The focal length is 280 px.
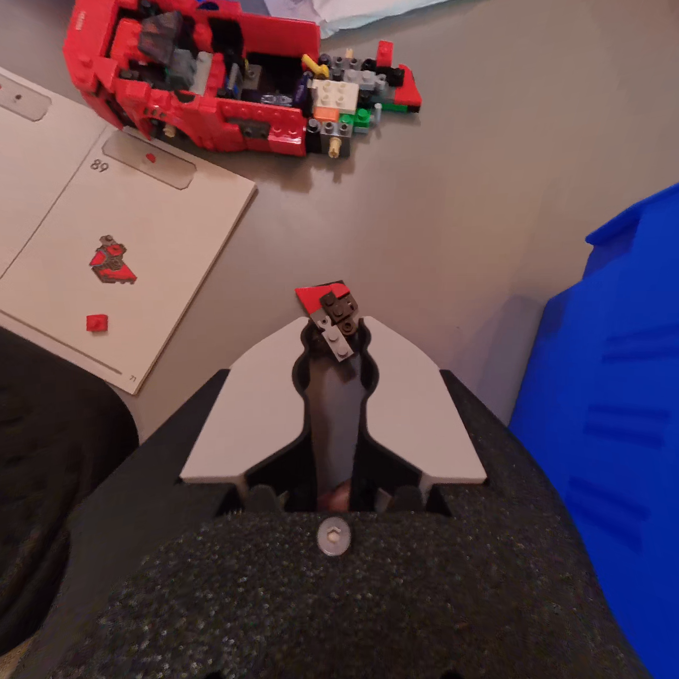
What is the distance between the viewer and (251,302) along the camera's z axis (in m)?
0.148

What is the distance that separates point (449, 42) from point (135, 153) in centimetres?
19.6

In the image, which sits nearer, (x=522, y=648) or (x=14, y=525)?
(x=522, y=648)

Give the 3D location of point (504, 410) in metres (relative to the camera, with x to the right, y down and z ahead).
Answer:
(0.082, 0.035, 0.142)

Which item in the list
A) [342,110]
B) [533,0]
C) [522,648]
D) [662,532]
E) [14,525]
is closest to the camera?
[522,648]

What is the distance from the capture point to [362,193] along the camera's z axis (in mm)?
158

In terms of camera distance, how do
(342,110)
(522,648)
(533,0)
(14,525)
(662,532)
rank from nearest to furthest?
1. (522,648)
2. (662,532)
3. (14,525)
4. (342,110)
5. (533,0)

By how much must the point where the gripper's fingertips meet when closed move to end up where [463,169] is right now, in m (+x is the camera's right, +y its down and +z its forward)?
(0.071, -0.086, 0.016)

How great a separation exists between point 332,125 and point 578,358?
155 millimetres

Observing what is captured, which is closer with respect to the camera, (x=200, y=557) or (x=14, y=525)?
(x=200, y=557)

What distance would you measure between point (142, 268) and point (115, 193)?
47 mm

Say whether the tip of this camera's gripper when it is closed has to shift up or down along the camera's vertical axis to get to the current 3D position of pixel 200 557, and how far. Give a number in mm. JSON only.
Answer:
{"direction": "down", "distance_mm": 46}

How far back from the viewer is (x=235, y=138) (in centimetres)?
14.8

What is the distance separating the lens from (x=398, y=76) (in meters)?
0.153

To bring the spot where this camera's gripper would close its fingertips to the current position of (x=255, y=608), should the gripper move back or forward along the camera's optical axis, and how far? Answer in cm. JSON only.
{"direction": "back", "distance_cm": 10.2}

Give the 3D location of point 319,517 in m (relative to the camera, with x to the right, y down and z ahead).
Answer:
(-0.004, 0.033, 0.052)

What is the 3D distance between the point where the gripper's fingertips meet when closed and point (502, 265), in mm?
94

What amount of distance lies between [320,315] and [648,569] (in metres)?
0.125

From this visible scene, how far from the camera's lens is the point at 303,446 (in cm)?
7.2

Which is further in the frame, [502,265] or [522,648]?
[502,265]

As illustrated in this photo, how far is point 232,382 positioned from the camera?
0.289 ft

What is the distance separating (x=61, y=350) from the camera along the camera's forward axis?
143 millimetres

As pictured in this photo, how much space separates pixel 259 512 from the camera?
56mm

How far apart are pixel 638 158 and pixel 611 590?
21.5 cm

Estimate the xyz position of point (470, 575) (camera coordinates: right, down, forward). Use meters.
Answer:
(0.021, 0.037, 0.045)

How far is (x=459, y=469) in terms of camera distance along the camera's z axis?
0.064 metres

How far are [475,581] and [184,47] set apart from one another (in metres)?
0.238
